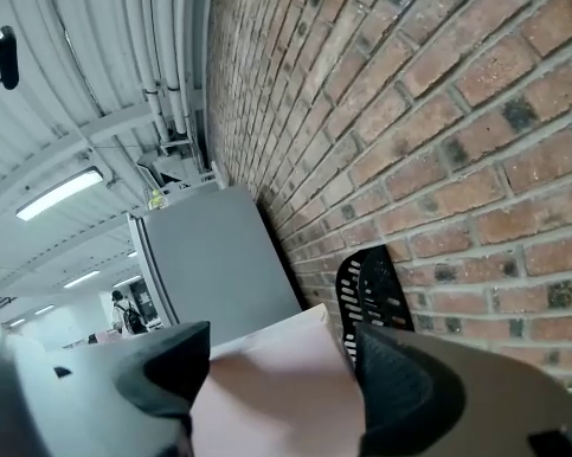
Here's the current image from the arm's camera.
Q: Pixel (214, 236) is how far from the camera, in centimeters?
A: 70.8 centimeters, roughly.
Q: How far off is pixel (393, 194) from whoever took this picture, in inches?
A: Close to 11.9 inches.
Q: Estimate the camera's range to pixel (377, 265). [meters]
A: The camera is 0.334 meters from pixel (377, 265).
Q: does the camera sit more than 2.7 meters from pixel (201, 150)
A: no
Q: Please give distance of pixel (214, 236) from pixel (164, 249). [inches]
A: The distance is about 8.4 inches.
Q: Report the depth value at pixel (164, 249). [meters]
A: 0.624 meters.
